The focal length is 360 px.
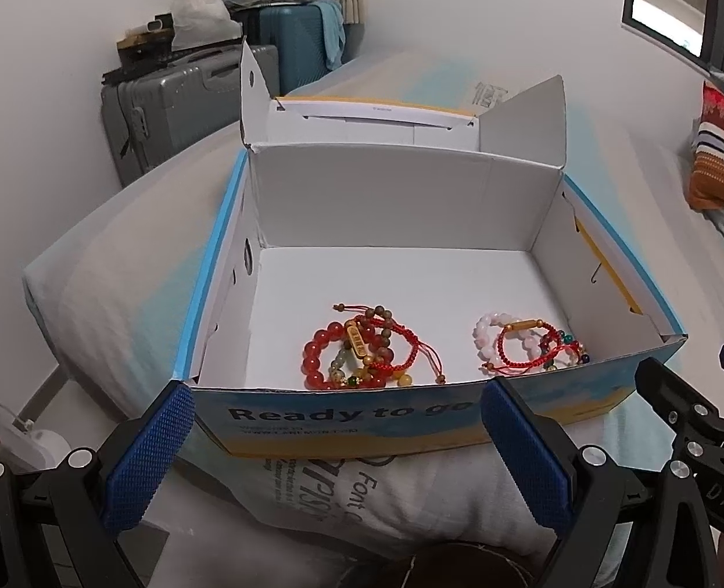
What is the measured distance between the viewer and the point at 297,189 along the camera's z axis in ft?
1.08

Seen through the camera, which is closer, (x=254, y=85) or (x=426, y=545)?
(x=426, y=545)

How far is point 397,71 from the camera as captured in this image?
0.99m

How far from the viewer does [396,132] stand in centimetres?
52.2

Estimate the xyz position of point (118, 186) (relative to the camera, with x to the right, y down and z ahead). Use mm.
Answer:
(-658, -294, 776)

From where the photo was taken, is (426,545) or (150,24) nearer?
(426,545)

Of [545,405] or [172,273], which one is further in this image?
[172,273]

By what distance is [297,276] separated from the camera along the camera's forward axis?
13.84 inches

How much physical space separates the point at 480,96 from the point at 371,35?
1.818ft

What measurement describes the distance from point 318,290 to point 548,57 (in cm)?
126.2

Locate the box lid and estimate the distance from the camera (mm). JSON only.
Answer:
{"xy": [374, 118], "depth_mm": 510}

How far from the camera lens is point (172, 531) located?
0.59 meters

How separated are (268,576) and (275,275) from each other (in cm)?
65.9

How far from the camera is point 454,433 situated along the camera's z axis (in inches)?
8.59

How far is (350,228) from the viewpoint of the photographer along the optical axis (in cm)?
36.9

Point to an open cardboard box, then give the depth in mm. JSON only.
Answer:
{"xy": [339, 420], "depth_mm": 177}

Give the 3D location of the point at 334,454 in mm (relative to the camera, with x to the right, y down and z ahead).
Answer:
(-17, 109, 226)

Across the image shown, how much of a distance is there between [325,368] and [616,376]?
224mm

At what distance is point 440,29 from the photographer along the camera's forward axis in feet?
3.39
